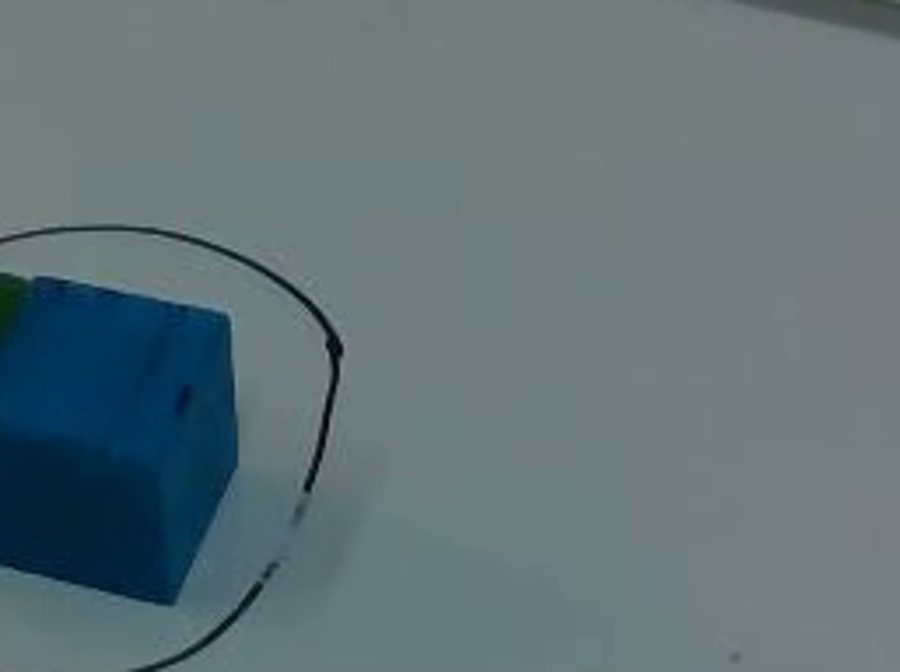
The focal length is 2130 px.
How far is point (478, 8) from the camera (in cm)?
63.8
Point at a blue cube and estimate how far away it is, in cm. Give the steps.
Position in the image: (99, 411)
Edges: (62, 579), (134, 294)
Size in pixels = √((134 − 62)² + (579 − 294)²) = 294 px
Actual size ≈ 6.7 cm
Distance from the camera = focal length × actual size / size in pixels = 2130 × 6.7 / 294 = 48.5 cm
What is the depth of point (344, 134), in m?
0.602
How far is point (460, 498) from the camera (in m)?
0.509
